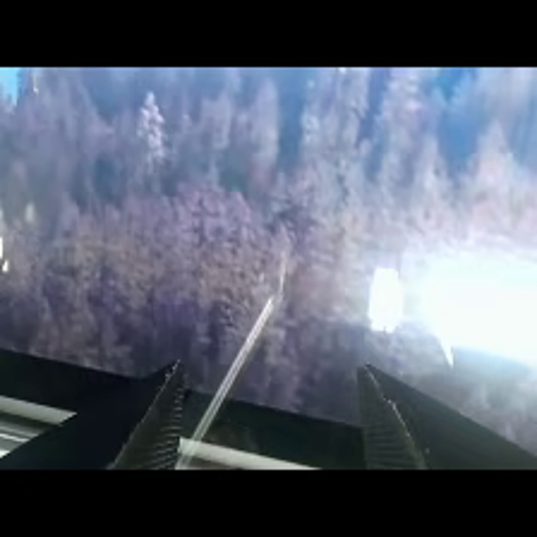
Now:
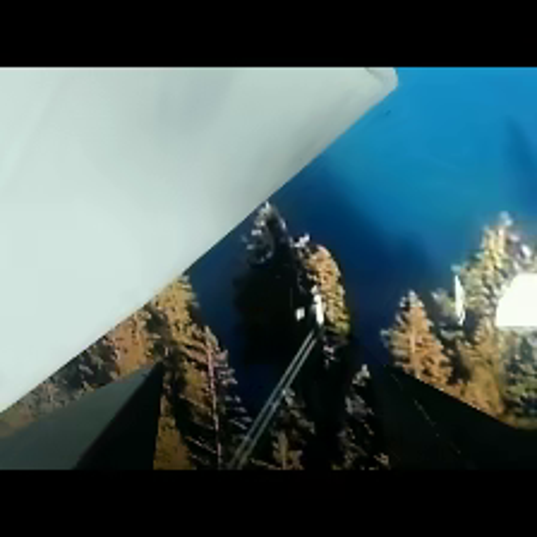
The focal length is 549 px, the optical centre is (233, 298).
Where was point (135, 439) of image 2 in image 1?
on the gripper
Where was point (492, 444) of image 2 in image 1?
on the gripper
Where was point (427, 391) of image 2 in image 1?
on the gripper
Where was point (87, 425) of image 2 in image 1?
on the gripper
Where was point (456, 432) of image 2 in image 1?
on the gripper
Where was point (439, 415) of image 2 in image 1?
on the gripper
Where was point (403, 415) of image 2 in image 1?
on the gripper
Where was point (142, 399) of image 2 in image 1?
on the gripper
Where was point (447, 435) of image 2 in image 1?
on the gripper
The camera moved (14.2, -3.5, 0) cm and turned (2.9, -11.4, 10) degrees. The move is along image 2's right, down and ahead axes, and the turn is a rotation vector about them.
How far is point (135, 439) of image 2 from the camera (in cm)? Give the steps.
Match in image 1: it moves with the camera, so can't triangulate
Estimated depth ~ 15.2 cm
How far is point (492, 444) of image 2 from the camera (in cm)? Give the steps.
Match in image 1: it moves with the camera, so can't triangulate
Estimated depth ~ 11.5 cm
